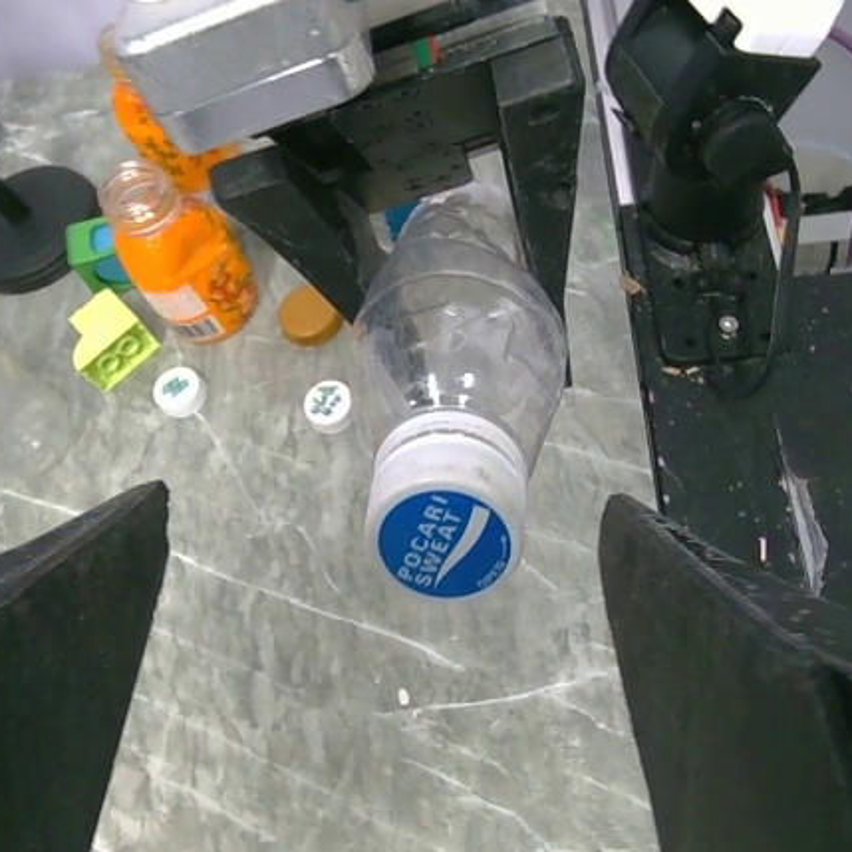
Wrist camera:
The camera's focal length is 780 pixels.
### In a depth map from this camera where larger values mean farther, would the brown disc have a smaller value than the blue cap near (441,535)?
no

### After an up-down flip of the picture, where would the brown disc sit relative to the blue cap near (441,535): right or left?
left

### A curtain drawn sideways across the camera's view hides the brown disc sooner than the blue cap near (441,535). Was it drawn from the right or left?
left

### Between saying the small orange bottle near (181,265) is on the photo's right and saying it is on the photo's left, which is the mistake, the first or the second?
the first

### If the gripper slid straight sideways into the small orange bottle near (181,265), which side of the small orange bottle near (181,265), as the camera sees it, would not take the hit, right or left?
left

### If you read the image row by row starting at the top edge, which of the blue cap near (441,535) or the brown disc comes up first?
the brown disc

